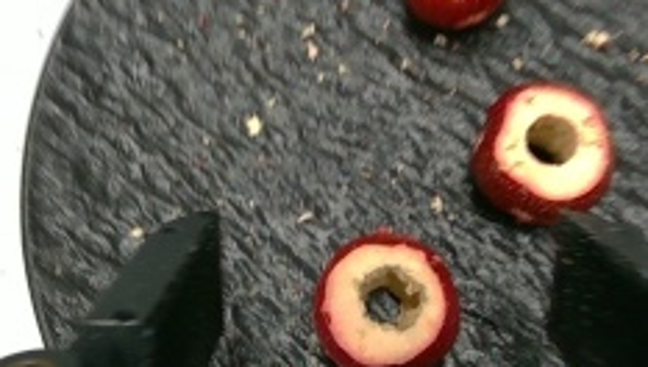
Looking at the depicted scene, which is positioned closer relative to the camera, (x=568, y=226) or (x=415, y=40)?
(x=568, y=226)

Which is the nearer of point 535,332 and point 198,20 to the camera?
point 535,332

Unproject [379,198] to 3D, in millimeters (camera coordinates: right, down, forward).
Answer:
(14, 4, 148)

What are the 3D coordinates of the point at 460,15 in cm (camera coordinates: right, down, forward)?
(3.3, -4.0, 14.5)

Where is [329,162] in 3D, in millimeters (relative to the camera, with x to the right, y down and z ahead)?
(2, -5, 152)

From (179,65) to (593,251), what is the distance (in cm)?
11.4

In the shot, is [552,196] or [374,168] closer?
[552,196]

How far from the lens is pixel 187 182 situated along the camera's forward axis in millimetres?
152

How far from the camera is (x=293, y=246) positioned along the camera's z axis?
14.6 cm

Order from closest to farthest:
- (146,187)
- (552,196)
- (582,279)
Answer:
1. (582,279)
2. (552,196)
3. (146,187)

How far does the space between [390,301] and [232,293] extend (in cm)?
3.8

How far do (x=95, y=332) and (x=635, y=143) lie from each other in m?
0.128

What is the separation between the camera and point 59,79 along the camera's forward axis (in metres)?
0.153

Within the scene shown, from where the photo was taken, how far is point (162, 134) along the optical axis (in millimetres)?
155

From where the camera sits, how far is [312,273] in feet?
0.471

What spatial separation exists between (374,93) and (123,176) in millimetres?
66

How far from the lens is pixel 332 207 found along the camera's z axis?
14.8 centimetres

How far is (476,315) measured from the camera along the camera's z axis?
136 mm

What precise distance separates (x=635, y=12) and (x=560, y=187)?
0.058 meters

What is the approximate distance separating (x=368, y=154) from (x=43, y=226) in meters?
0.080

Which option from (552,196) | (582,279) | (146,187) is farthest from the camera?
(146,187)

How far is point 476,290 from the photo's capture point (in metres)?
0.138

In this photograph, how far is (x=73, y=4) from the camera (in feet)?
0.515
